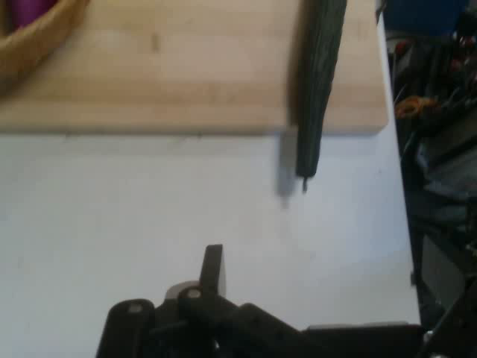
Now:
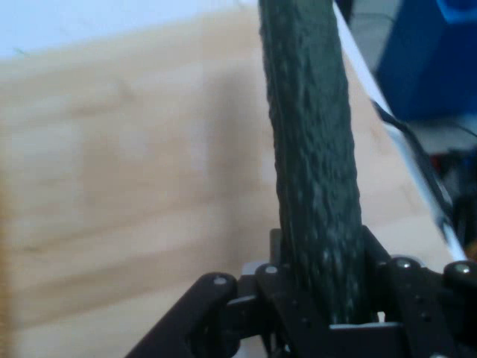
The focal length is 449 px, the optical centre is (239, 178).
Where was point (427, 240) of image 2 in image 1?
[363, 17]
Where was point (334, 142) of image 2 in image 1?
out of view
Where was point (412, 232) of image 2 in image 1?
[356, 10]
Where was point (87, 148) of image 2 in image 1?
out of view
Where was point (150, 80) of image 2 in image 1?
out of view
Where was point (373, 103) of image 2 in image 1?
out of view
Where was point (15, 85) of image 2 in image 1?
out of view
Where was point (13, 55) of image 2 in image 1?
out of view
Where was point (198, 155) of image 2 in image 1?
out of view
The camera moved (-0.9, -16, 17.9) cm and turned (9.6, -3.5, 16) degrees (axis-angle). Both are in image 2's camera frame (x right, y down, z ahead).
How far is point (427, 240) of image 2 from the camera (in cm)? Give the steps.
Match in image 1: (363, 17)
Lens distortion: small
Corrected for the turn = (363, 17) rotated by (-9.6, 3.5, -16) degrees = (348, 65)
Parallax in y = 65 - 240 = -175 px
Pixels from centre = 65 - 178 = -113 px
Depth = (focal length * move down - pixels from centre * move ahead) / parallax = (449 * (-16) - (-113) * 17.9) / (-175) = (-7184 - (-2022.7)) / (-175) = -5161.3 / (-175) = 29.5 cm
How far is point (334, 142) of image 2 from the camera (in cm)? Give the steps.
Match in image 1: out of view, so can't triangulate
Depth by eye ~ 15.6 cm
